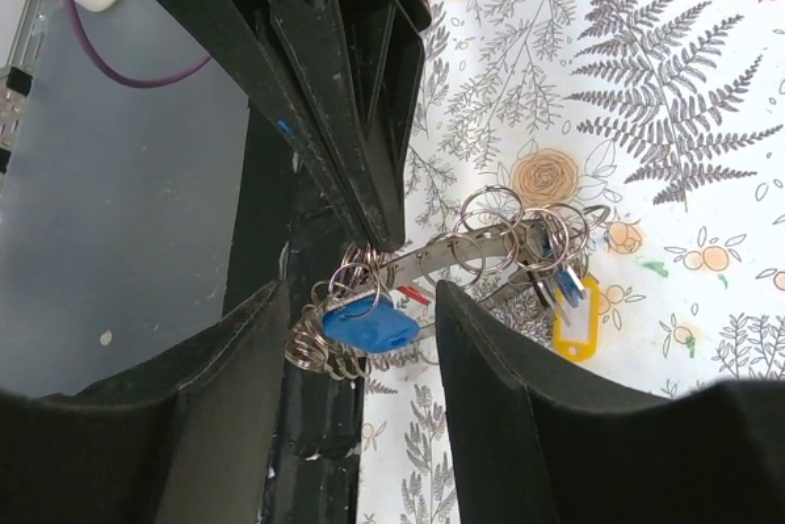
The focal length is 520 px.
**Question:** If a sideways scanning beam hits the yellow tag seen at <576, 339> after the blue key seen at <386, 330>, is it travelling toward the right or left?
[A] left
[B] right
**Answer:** B

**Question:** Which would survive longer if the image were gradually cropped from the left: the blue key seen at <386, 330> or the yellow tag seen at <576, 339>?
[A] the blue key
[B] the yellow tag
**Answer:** B

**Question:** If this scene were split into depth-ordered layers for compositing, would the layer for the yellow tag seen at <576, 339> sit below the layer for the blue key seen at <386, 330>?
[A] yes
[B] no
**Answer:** A

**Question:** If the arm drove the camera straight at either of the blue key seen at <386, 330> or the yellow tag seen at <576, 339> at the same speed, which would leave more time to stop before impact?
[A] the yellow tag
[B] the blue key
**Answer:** A

